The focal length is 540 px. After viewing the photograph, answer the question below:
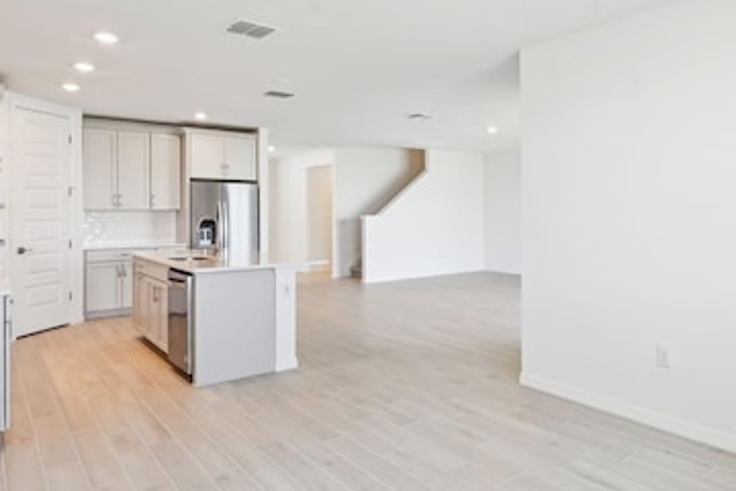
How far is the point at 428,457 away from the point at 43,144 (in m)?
5.44

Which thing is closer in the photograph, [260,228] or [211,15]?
[211,15]

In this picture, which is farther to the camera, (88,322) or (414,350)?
(88,322)

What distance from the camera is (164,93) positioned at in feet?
18.9

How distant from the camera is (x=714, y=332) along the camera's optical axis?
8.93 ft

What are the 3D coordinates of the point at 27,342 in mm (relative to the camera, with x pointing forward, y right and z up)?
(6086, -3195, -919)

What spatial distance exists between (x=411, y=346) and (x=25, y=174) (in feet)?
14.0

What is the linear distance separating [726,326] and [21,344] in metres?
6.17

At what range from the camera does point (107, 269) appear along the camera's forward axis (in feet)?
23.4

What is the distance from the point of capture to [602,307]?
3.35 meters

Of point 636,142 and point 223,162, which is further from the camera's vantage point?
point 223,162

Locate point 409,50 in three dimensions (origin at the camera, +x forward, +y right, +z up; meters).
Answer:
(4.00, 0.34, 1.47)

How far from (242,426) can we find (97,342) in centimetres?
303

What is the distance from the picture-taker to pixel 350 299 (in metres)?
8.13

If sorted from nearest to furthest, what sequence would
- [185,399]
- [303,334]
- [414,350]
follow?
[185,399], [414,350], [303,334]

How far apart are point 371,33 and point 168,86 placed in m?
2.59

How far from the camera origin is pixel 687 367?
2.87 meters

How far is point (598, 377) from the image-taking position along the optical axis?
340cm

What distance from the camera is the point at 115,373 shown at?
16.1 ft

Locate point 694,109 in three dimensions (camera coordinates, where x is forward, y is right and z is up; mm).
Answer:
(2740, 1861, 776)

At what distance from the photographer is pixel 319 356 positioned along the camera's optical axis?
512 centimetres

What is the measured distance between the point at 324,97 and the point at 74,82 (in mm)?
2202

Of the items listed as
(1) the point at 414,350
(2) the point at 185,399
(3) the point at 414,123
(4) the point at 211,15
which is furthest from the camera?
(3) the point at 414,123
